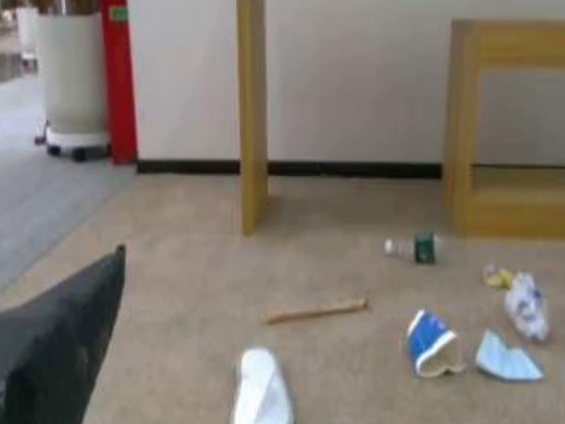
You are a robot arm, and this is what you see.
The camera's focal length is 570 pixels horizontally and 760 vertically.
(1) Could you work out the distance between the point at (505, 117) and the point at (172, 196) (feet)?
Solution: That's roughly 4.1 feet.
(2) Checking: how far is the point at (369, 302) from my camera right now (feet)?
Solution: 4.2 feet from the camera.
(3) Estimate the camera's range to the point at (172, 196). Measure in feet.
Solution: Estimated at 6.7 feet.
